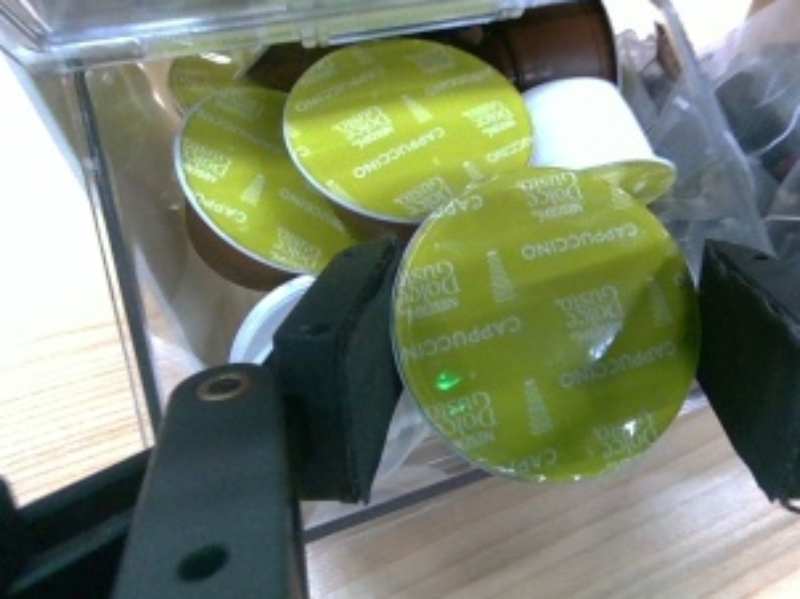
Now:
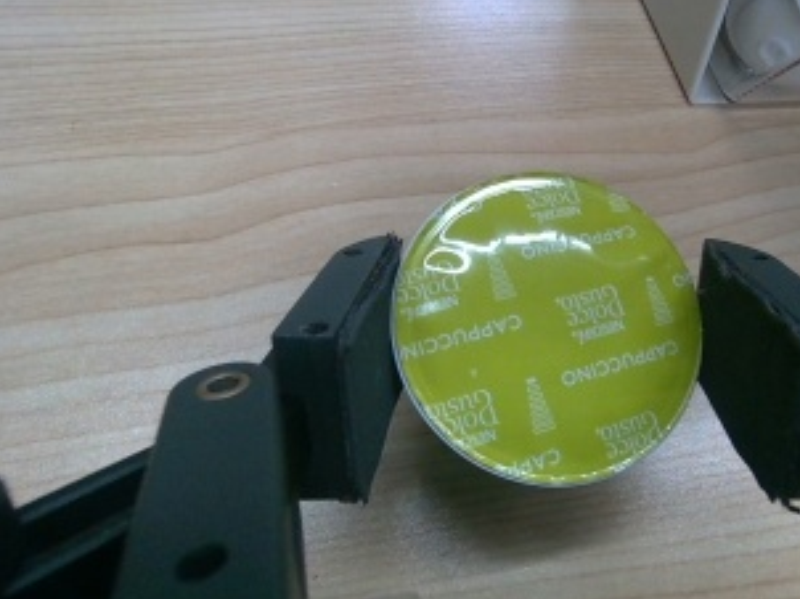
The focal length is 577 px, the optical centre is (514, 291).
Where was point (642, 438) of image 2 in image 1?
moved
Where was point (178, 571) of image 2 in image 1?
on the gripper
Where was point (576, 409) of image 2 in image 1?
moved
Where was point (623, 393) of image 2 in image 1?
moved
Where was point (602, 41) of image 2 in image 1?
hidden
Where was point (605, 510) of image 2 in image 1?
out of view
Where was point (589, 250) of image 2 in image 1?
moved
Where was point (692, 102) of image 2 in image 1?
hidden
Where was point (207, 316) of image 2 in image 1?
out of view
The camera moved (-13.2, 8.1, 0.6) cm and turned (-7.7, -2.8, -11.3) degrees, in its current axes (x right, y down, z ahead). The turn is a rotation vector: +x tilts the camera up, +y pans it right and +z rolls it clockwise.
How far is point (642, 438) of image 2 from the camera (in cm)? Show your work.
In image 1: it moved, so can't triangulate
Depth ≈ 8.7 cm
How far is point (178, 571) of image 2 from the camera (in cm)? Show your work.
In image 1: it moves with the camera, so can't triangulate
Depth ≈ 4.6 cm
